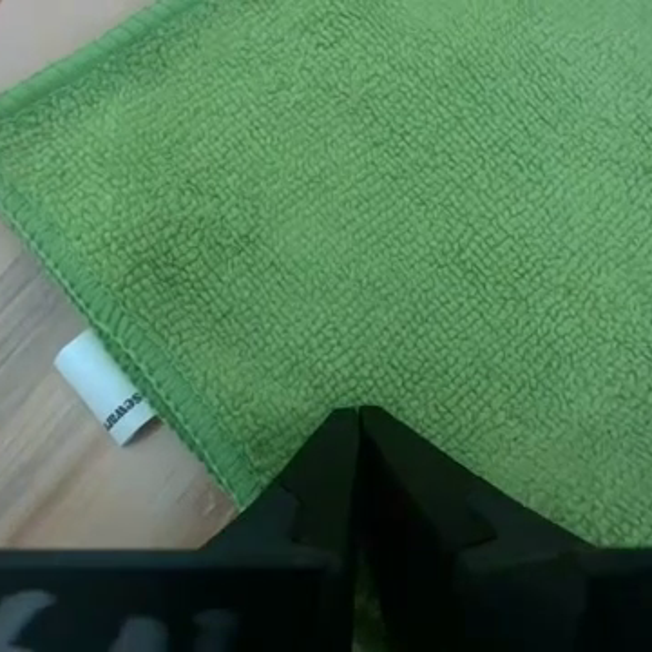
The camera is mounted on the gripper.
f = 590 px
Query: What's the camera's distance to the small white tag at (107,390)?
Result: Approx. 4.3 inches
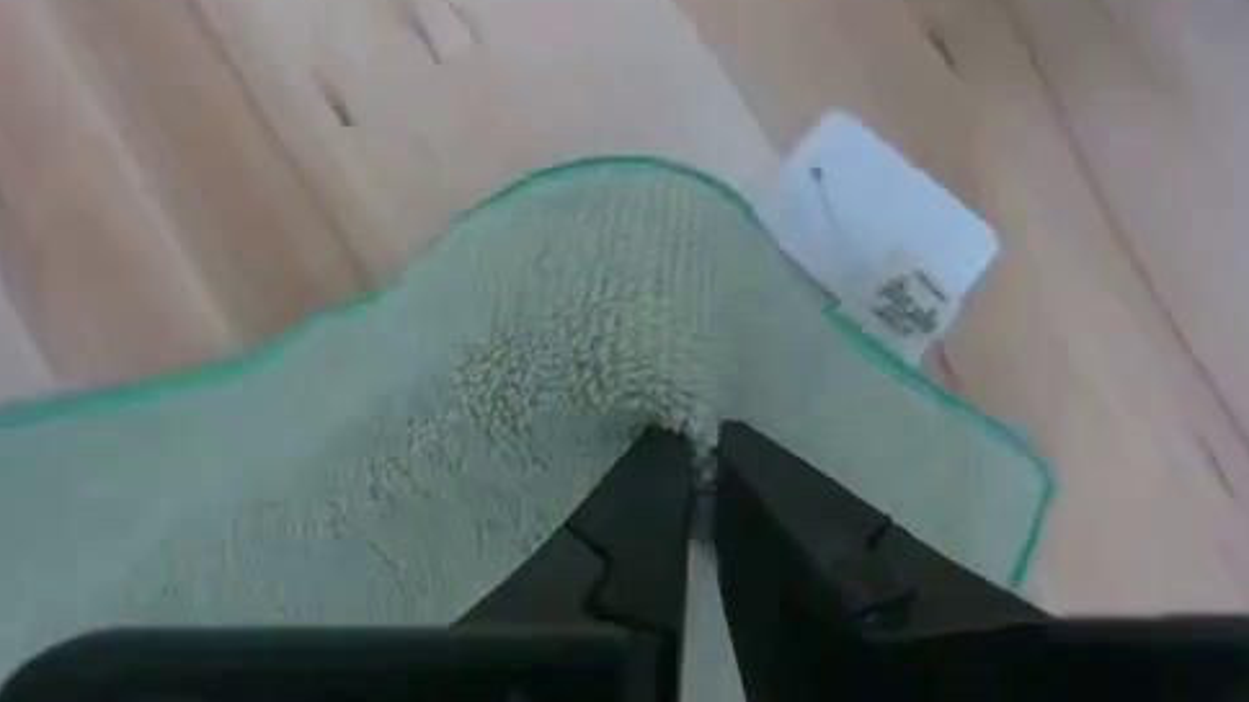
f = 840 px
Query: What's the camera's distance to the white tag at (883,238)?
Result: Approx. 7.4 inches
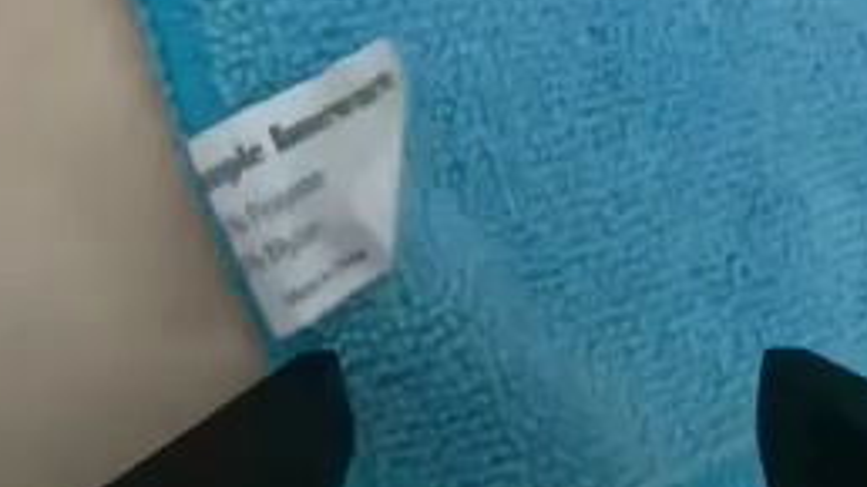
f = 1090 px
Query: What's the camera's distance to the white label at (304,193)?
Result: Approx. 4.2 inches
